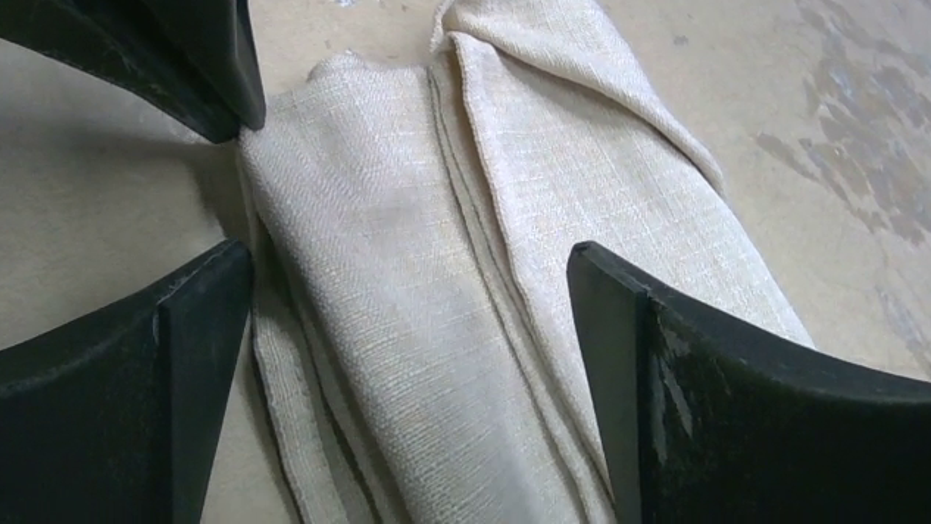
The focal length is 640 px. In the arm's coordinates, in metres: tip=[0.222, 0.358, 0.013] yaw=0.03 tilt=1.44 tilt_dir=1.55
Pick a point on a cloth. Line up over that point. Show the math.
Cloth: pixel (436, 171)
Spot straight below the gripper: (402, 252)
Offset right in the picture ≈ 0.010 m
Offset up in the picture ≈ 0.026 m
Picture right, in the arm's axes = (cos(yaw), sin(yaw)) = (cos(0.03), sin(0.03)) = (1.000, 0.030)
Picture up, in the arm's axes = (-sin(yaw), cos(yaw)) = (-0.030, 1.000)
Move = offset right * picture right + offset up * picture up = 0.010 * (1.000, 0.030) + 0.026 * (-0.030, 1.000) = (0.009, 0.026) m
Goal = tip + move = (0.222, 0.358) + (0.009, 0.026) = (0.231, 0.384) m
Length of the move = sqrt(0.009^2 + 0.026^2) = 0.028 m
Already lined up (within 0.02 m)? 0.028 >= 0.02, so no
